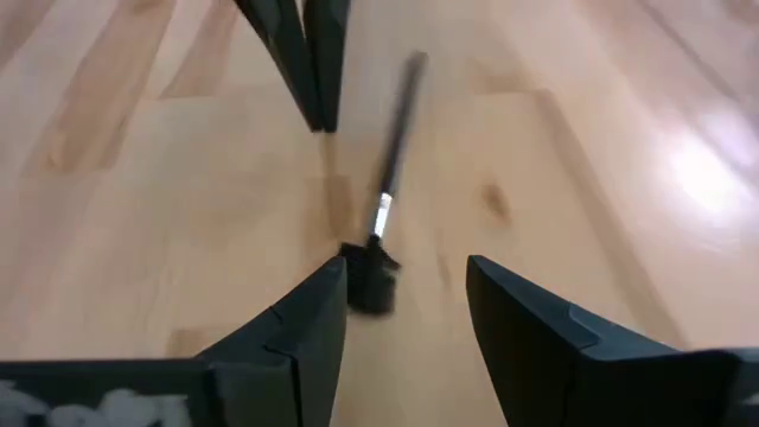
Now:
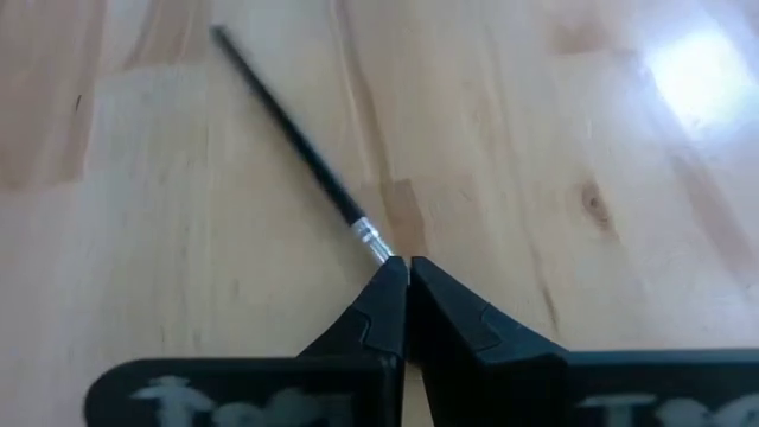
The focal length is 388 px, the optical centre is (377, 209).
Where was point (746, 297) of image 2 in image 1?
[615, 273]
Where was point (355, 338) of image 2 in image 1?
on the gripper
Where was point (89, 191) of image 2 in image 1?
[115, 175]
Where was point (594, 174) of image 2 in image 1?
[498, 179]
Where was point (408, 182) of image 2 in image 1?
[347, 177]
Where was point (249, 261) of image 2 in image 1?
[216, 225]
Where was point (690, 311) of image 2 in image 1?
[564, 281]
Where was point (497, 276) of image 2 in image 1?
[404, 246]
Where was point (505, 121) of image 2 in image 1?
[431, 140]
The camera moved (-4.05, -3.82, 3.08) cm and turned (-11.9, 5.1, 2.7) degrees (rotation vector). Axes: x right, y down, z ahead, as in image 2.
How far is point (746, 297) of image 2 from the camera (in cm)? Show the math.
In image 1: (615, 273)
Lens distortion: small
Without the rotation = (615, 273) rotated by (11.9, -5.1, -2.7) degrees = (569, 181)
Disparity in x = 569 - 746 = -177 px
Pixels from centre = 569 - 377 = 192 px
Depth = (focal length * move right - pixels from centre * move ahead) / disparity = (388 * (-4.05) - 192 * 3.08) / (-177) = (-1571.4 - 591.36) / (-177) = -2162.76 / (-177) = 12.2 cm
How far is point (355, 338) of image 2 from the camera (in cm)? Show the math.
In image 1: it moves with the camera, so can't triangulate
Depth by eye ~ 6.3 cm
